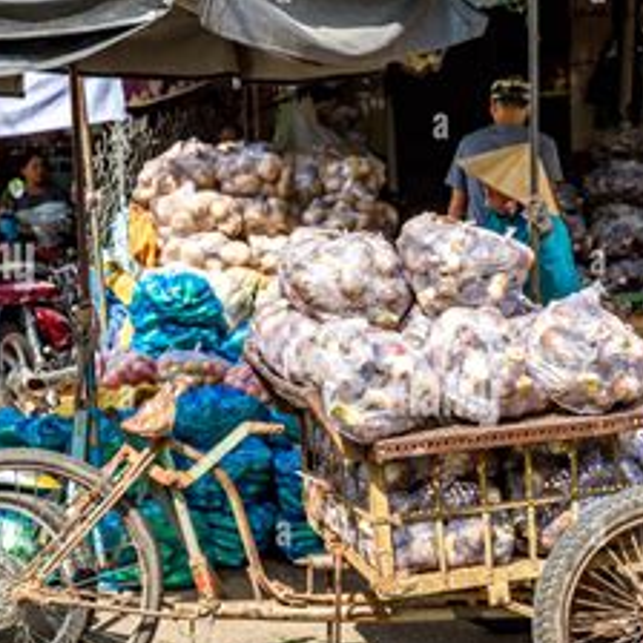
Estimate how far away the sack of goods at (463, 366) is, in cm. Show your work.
Endpoints: (469, 307), (470, 423)
Physical size ~ 34.5 cm
Size in pixels = sqrt((470 - 469)**2 + (423 - 307)**2) = 116 px
Focal length ~ 1690 px
Distance from the camera = focal length * physical size / size in pixels = 1690 * 34.5 / 116 = 502.6 cm
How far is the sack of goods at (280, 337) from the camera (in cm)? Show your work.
Endpoints: (292, 307), (277, 375)
Physical size ~ 22.6 cm
Size in pixels = sqrt((292 - 277)**2 + (375 - 307)**2) = 70 px
Distance from the camera = focal length * physical size / size in pixels = 1690 * 22.6 / 70 = 545.6 cm
